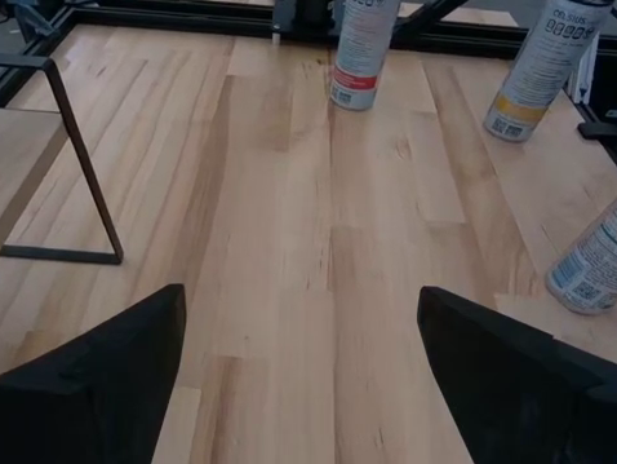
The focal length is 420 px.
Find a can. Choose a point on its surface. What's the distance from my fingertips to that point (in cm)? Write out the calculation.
Where the fingertips would meet: at (314, 310), depth ≈ 11.0 cm
Can: at (572, 18), depth ≈ 39.2 cm
Forward = object depth - fingertip depth = 39.2 - 11.0 = 28.2 cm
Right of the fingertips ≈ 27.2 cm
Down from the fingertips ≈ -22.6 cm
Distance = sqrt(forward^2 + right^2 + down^2) = sqrt(28.2^2 + 27.2^2 + (-22.6)^2) = 45.2 cm
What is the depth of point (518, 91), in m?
0.462
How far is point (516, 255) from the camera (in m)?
0.388
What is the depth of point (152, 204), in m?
0.404
